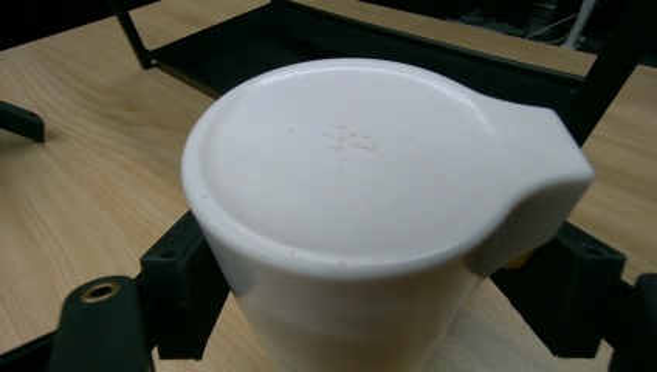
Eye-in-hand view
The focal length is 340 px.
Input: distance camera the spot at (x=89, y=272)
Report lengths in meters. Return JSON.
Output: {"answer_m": 0.175}
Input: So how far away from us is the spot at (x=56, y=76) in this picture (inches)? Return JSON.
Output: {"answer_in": 12.8}
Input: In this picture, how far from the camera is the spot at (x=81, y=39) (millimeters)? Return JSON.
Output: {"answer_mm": 384}
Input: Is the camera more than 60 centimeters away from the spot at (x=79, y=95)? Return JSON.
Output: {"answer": false}
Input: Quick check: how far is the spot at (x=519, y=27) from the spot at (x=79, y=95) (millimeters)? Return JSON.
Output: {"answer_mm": 2043}
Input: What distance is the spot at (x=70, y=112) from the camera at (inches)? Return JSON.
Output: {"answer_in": 11.0}
